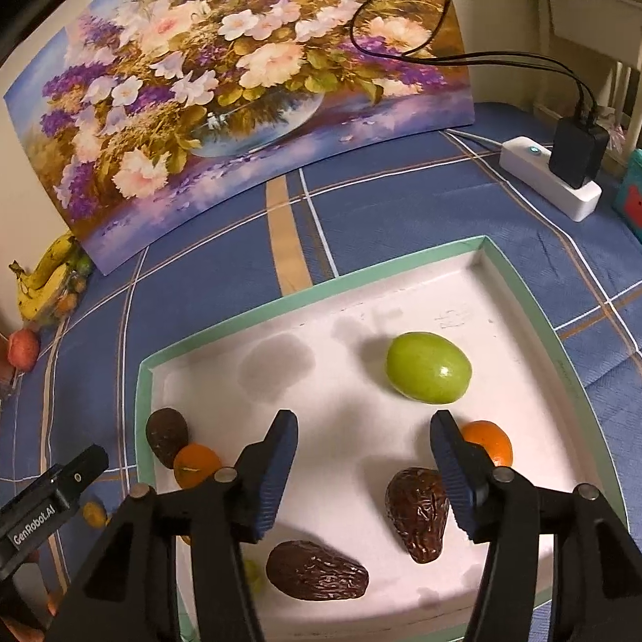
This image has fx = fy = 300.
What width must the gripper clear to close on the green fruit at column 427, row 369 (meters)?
0.047 meters

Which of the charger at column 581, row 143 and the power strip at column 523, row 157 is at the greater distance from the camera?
the power strip

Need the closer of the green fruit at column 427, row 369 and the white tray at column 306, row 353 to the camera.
the green fruit

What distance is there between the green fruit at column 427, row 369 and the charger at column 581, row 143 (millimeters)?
240 millimeters

